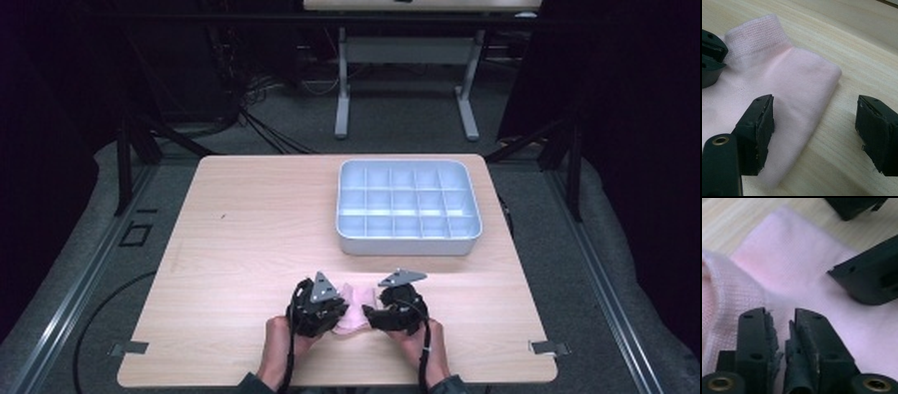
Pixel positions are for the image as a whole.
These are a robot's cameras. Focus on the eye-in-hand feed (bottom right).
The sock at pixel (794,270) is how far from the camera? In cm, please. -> Roughly 14.5 centimeters
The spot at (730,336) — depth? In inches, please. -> Roughly 4.1 inches
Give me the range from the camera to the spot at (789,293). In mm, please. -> Roughly 130 millimeters
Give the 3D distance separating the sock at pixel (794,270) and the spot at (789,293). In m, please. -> Roughly 0.019 meters
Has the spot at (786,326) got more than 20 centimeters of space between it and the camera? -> No
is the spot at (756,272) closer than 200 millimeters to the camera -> Yes
